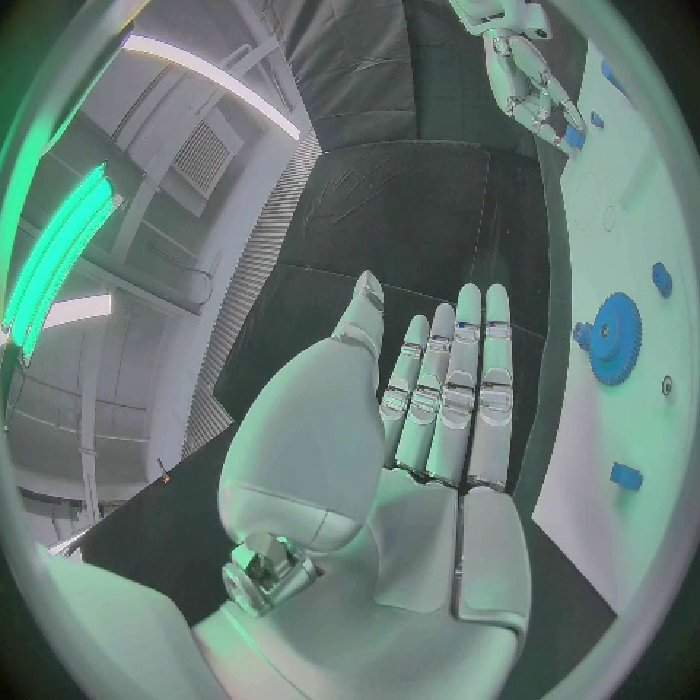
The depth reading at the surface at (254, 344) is 904 millimeters.
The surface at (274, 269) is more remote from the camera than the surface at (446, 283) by 365 millimeters.
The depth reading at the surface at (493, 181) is 612 millimeters.
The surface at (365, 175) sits 884 millimeters from the camera.
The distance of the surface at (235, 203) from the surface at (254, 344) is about 1217 millimeters.
